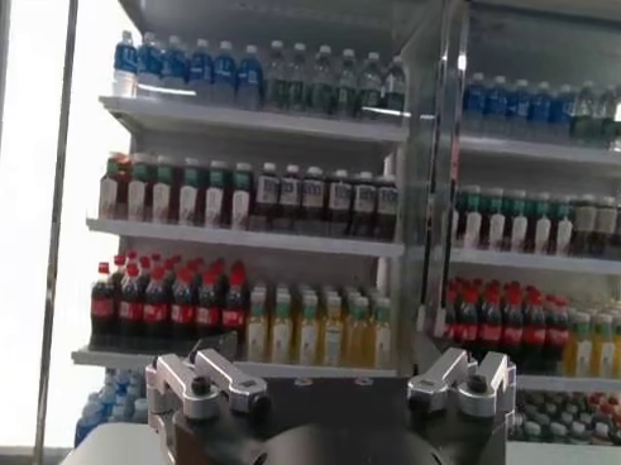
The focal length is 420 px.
greater camera distance (the spot at pixel column 333, row 176, the spot at pixel column 603, row 60): The spot at pixel column 603, row 60.
greater camera distance (the spot at pixel column 424, row 264, the spot at pixel column 38, row 305): The spot at pixel column 38, row 305.
greater camera distance (the spot at pixel column 143, row 30, the spot at pixel column 402, row 76): The spot at pixel column 143, row 30.
est. distance the spot at pixel column 333, row 176 to the spot at pixel column 620, row 101: 0.99 m.
